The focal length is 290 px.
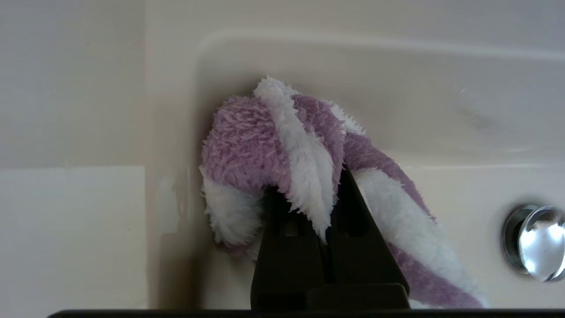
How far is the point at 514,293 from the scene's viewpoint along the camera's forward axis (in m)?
0.240

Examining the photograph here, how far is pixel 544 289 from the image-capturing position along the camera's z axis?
9.74 inches

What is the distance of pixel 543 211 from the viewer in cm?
23.3
